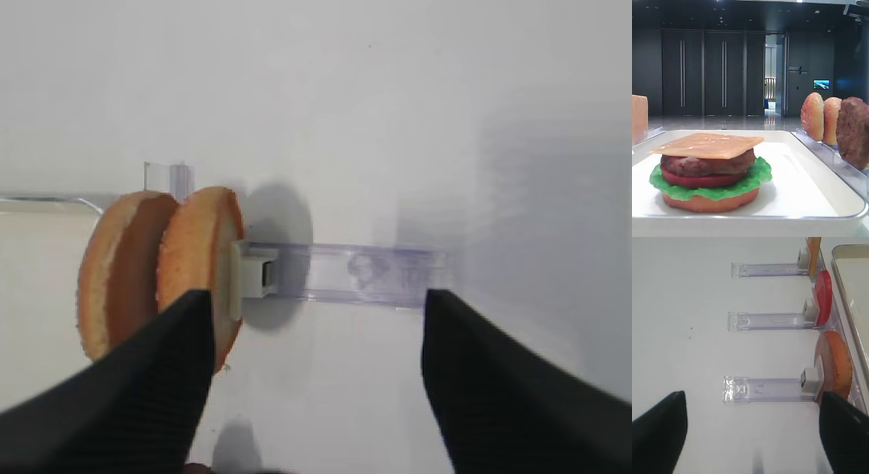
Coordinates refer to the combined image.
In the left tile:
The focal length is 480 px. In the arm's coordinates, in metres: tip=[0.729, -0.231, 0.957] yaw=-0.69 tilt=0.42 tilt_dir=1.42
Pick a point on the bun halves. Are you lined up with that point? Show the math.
Bun halves: pixel (163, 271)
Going straight down, the gripper lands at: (377, 259)
Offset right in the picture ≈ -0.084 m
Offset up in the picture ≈ 0.002 m
Picture right, in the arm's axes = (cos(yaw), sin(yaw)) = (cos(-0.69), sin(-0.69)) = (0.771, -0.637)
Picture up, in the arm's axes = (-sin(yaw), cos(yaw)) = (0.637, 0.771)
Move = offset right × picture right + offset up × picture up = -0.084 × (0.771, -0.637) + 0.002 × (0.637, 0.771) = (-0.063, 0.055) m
New position = tip + move = (0.729, -0.231) + (-0.063, 0.055) = (0.666, -0.176) m
Distance to move = √((-0.063)² + 0.055²) = 0.084 m
Lined up (within 0.02 m)? 0.084 ≥ 0.02, so no
